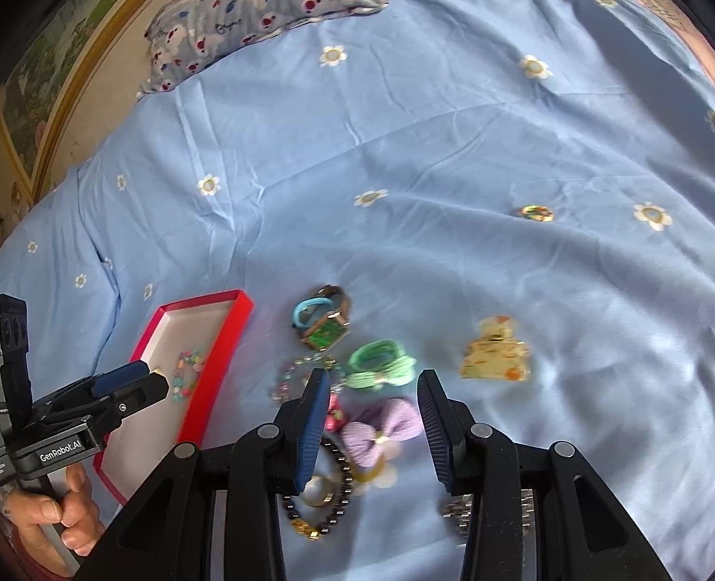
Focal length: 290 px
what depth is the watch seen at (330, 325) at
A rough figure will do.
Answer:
About 23 centimeters
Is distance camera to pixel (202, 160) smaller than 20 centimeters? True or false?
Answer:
False
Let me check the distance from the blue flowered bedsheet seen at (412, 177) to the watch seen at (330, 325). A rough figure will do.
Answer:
About 23 centimeters
